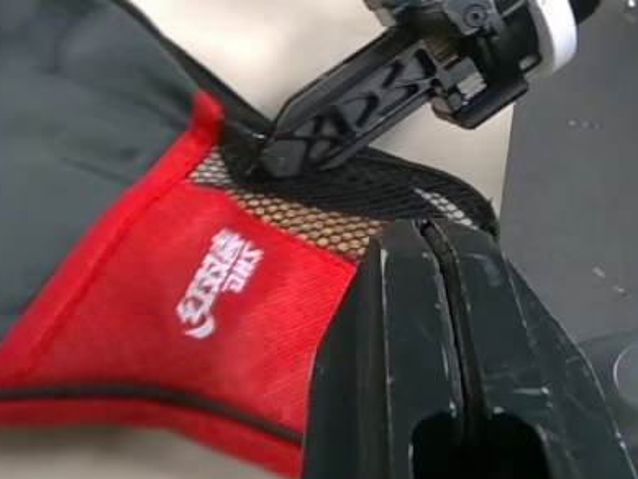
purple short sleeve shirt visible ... no
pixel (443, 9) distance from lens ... 19 cm
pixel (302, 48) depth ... 30 cm
